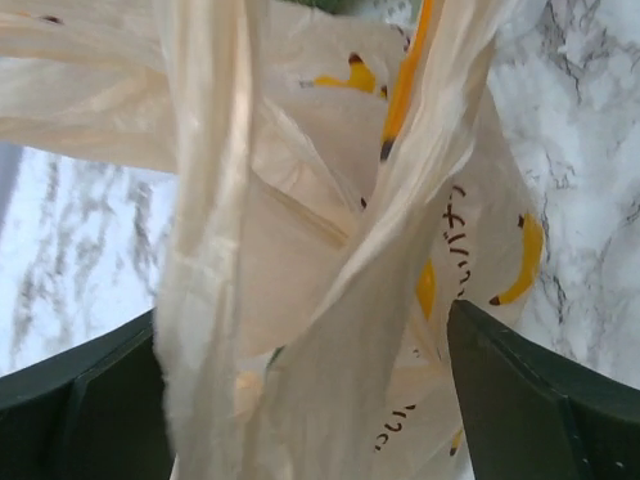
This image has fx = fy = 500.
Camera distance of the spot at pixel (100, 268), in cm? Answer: 53.2 centimeters.
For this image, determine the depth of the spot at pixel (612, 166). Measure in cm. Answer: 31.7 centimeters.
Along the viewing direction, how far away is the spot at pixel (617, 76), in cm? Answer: 32.8 centimeters.
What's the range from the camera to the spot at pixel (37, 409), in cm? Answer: 7.1 centimeters.
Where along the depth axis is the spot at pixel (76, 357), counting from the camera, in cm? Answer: 9.7 centimeters.
